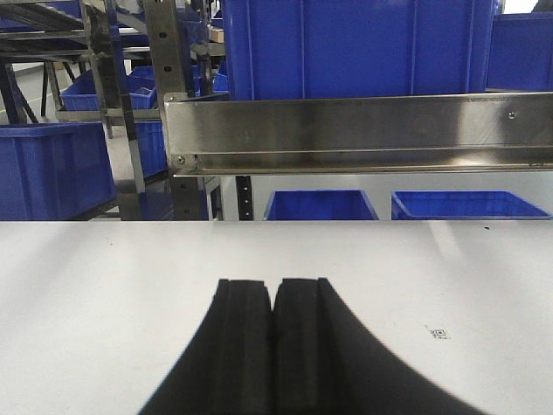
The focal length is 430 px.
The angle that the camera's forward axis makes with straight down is 63 degrees.
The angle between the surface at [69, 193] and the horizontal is 90 degrees.
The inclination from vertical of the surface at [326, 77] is 10 degrees.
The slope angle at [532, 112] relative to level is 87 degrees.
